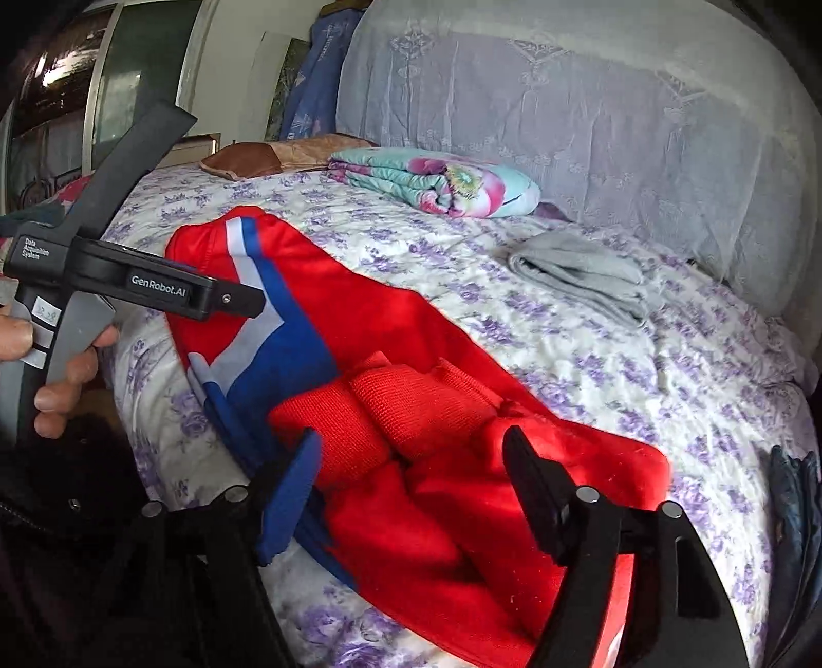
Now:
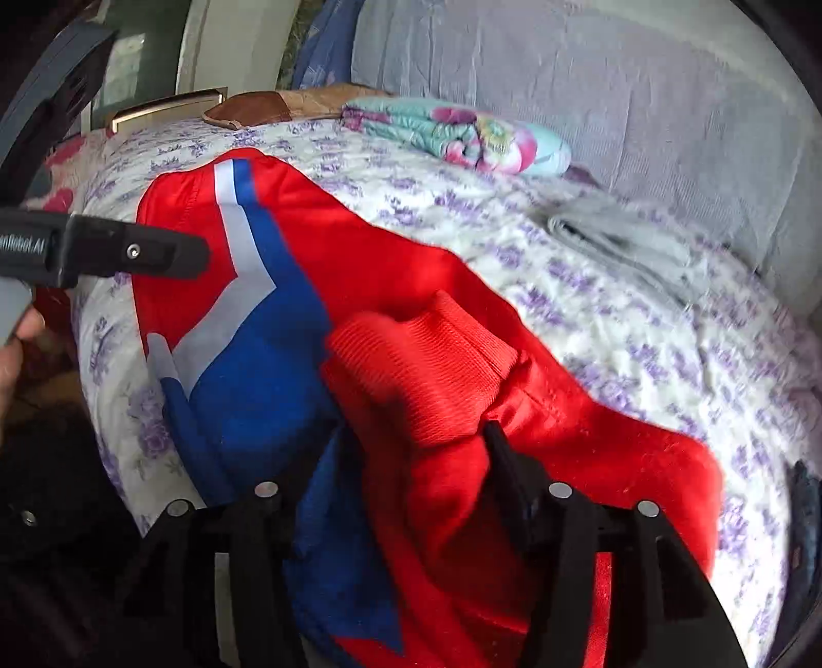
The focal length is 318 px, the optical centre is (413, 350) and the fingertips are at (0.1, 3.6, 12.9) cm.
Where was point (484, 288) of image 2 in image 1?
[443, 320]
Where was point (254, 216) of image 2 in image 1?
[261, 266]
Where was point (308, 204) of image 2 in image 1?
[304, 256]
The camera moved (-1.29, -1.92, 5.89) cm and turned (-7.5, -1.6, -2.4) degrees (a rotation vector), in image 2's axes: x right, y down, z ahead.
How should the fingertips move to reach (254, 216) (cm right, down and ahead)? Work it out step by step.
Same point in image 1: (261, 266)
Lens distortion: too large to triangulate
Depth by eye ≈ 19.6 cm
Right of the camera ≈ -11.7 cm
Down from the camera ≈ -9.9 cm
From the fingertips = (right, down, depth) - fingertips = (-11.7, -9.9, 19.6) - (0.1, 3.6, 12.9) = (-11.8, -13.5, 6.7) cm
Is that point where the fingertips would close? no
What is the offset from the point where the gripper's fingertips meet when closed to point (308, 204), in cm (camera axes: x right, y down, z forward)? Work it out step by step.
Same point in image 1: (304, 256)
Lens distortion: too large to triangulate
Depth by eye ≈ 22.1 cm
Right of the camera ≈ -8.3 cm
Down from the camera ≈ -11.5 cm
From the fingertips = (right, down, depth) - fingertips = (-8.3, -11.5, 22.1) - (0.1, 3.6, 12.9) = (-8.4, -15.1, 9.2) cm
Is that point where the fingertips would close? no
